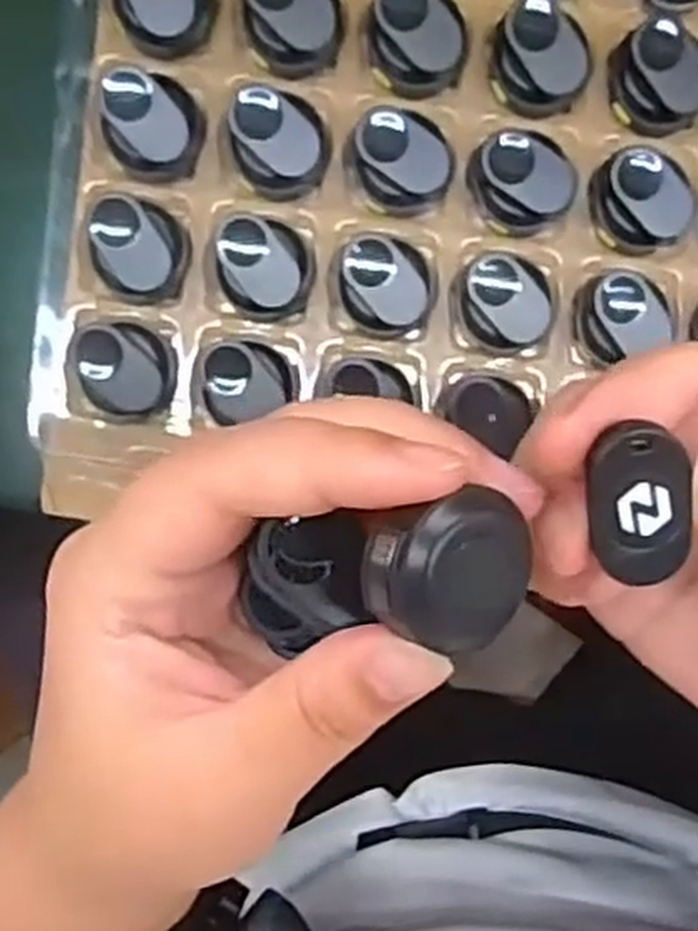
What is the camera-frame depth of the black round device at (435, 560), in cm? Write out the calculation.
Edges: (456, 490), (456, 657)
Real span across the view ≈ 2.9 cm
Span in pixels = 657 - 490 = 167 px
Focal length ≈ 1010 px
Distance = focal length × real span / span in pixels = 1010 × 2.9 / 167 = 17.5 cm
